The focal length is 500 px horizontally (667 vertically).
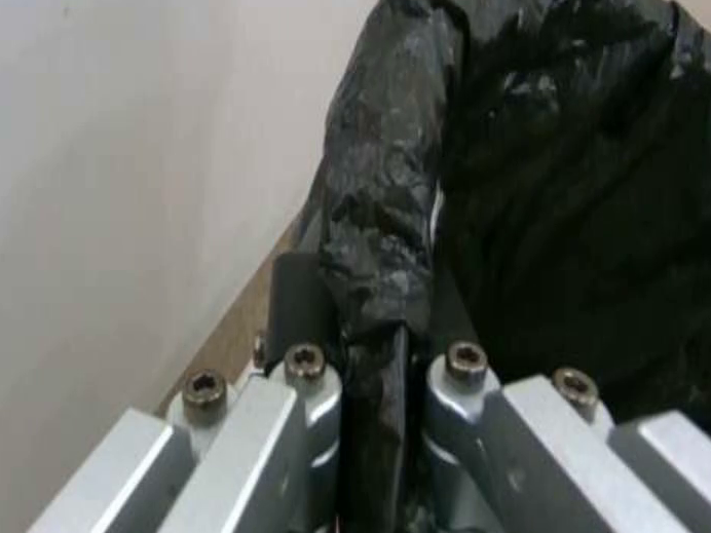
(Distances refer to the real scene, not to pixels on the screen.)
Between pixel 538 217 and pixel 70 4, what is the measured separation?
0.204 meters

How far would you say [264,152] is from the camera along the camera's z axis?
48.1 cm

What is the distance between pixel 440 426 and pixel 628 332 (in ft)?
0.492

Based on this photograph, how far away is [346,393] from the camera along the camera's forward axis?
0.103m

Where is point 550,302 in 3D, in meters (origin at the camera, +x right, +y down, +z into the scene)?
(0.080, 0.011, 0.215)

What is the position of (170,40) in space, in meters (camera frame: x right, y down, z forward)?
(-0.105, -0.096, 0.271)

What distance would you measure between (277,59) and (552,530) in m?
0.385

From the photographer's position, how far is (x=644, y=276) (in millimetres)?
207

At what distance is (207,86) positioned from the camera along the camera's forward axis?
33.0cm

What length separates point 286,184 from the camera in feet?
1.926

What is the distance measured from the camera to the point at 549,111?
17.3 centimetres

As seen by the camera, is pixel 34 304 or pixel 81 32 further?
pixel 34 304

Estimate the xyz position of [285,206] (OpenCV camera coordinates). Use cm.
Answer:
(-9.0, -5.7, 62.4)

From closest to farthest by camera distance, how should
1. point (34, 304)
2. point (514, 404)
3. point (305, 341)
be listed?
point (514, 404), point (305, 341), point (34, 304)

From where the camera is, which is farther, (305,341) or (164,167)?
(164,167)

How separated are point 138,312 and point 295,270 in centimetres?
32.3

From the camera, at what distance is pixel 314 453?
95mm

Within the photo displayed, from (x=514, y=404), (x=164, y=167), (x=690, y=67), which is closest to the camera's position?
(x=514, y=404)

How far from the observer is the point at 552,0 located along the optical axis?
14.7 centimetres

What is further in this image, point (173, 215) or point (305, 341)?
point (173, 215)

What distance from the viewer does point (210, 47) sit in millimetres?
312

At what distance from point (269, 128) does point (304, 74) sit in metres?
0.058
